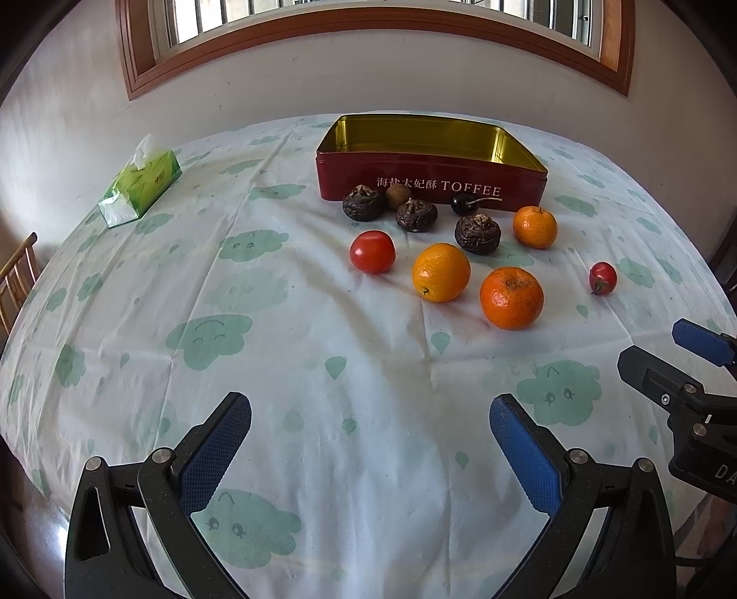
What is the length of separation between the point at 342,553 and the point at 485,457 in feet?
0.279

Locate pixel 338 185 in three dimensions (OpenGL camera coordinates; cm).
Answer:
(-3.1, 11.9, -24.7)

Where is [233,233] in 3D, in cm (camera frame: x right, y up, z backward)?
(-13.2, 7.6, -24.3)

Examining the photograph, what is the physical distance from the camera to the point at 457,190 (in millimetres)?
245

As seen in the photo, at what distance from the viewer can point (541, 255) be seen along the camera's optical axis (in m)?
0.216

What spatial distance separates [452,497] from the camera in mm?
111

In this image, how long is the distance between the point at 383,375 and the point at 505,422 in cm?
7.6

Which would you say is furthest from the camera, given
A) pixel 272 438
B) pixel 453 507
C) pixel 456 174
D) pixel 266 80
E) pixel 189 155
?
pixel 266 80

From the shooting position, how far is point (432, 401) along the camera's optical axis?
14.3 cm

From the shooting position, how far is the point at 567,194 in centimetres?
29.5

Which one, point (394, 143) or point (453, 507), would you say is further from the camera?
point (394, 143)

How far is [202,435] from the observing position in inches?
2.80

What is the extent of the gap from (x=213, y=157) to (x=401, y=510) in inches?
22.34

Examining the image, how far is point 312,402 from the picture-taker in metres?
0.145

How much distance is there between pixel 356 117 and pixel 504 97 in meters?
0.524

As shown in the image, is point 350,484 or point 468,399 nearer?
point 350,484

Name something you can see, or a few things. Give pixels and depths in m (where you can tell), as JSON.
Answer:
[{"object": "empty red tin", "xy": [430, 173], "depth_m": 0.231}, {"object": "window", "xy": [369, 23]}]

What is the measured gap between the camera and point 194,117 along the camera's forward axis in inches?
22.02
